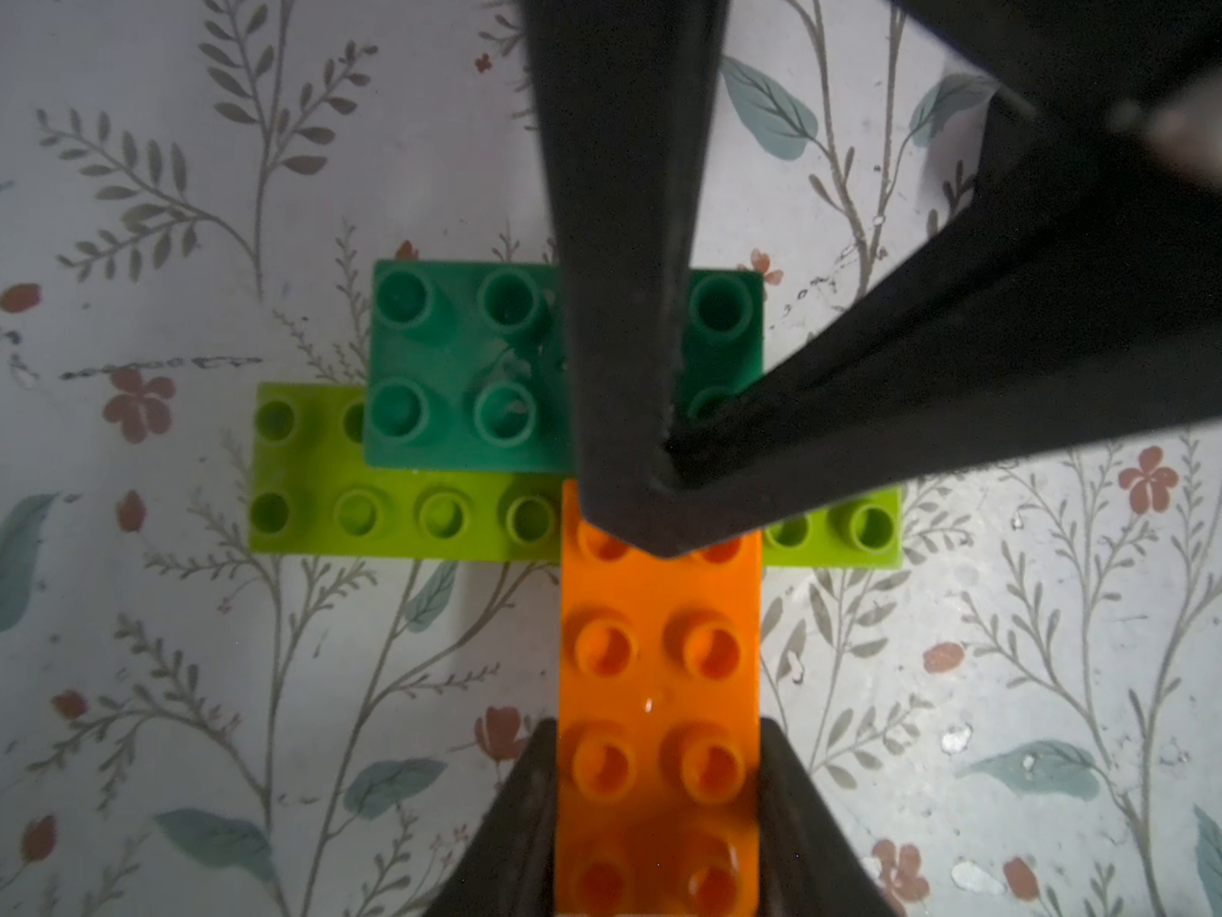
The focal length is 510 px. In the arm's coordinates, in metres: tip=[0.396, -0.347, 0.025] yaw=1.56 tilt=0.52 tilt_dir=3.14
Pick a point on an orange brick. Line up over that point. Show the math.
Orange brick: pixel (657, 673)
Where the gripper would land: (665, 743)
Offset right in the image ~ -0.001 m
Offset up in the image ~ 0.018 m
Image right, in the arm's axes = (cos(yaw), sin(yaw)) = (cos(1.56), sin(1.56)) = (0.011, 1.000)
Image up, in the arm's axes = (-sin(yaw), cos(yaw)) = (-1.000, 0.011)
Move = offset right * image right + offset up * image up = -0.001 * (0.011, 1.000) + 0.018 * (-1.000, 0.011) = (-0.018, -0.001) m
Goal = tip + move = (0.396, -0.347) + (-0.018, -0.001) = (0.378, -0.348) m
Length of the move = sqrt((-0.018)**2 + (-0.001)**2) = 0.018 m
Already lined up (within 0.02 m)? 0.018 < 0.02, so yes
